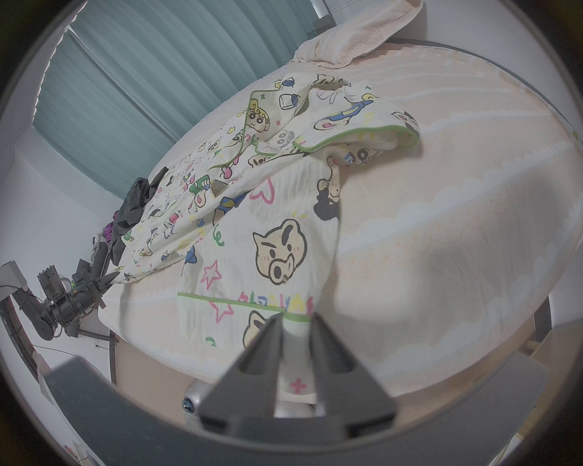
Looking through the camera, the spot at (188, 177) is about thirty centimetres away.
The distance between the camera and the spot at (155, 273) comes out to nineteen centimetres.
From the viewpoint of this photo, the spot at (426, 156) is nine centimetres away.
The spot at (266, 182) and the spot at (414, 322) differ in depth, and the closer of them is the spot at (414, 322).
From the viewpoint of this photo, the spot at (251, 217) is twelve centimetres away.
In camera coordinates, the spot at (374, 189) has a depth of ten centimetres.
